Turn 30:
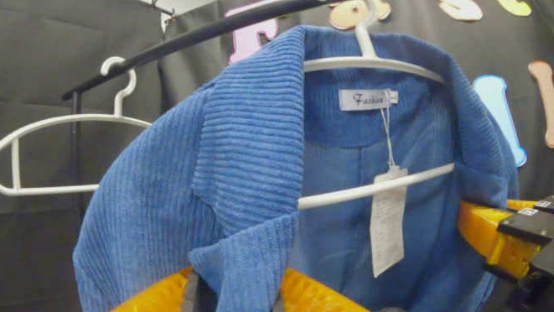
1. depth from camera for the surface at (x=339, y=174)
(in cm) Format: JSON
{"estimate_cm": 19.4}
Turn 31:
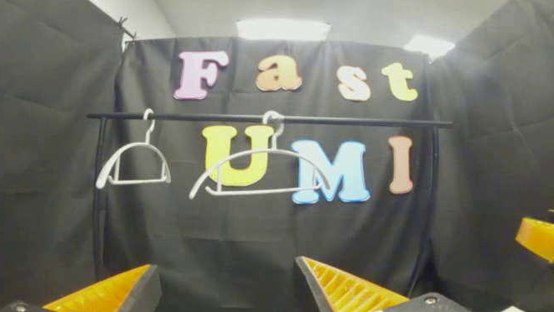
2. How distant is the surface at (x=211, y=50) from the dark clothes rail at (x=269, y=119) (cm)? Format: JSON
{"estimate_cm": 102.0}
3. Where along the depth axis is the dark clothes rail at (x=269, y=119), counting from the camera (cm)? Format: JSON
{"estimate_cm": 60.9}
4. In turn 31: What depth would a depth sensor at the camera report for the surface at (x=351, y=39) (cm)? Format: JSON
{"estimate_cm": 300.6}
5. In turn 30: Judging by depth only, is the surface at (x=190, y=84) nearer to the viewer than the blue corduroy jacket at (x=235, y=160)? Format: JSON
{"estimate": false}
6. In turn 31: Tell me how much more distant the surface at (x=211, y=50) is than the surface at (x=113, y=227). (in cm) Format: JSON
{"estimate_cm": 30.4}
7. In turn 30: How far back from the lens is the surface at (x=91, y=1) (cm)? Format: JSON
{"estimate_cm": 79.3}
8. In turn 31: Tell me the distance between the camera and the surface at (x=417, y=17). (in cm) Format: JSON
{"estimate_cm": 228.4}
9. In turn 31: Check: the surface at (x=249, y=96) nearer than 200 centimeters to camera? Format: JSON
{"estimate": true}
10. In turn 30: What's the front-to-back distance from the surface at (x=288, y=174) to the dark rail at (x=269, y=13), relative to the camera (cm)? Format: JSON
{"estimate_cm": 11.0}
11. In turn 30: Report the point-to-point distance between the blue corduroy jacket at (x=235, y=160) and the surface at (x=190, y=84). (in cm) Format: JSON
{"estimate_cm": 102.2}
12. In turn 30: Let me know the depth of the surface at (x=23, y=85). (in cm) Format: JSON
{"estimate_cm": 55.8}
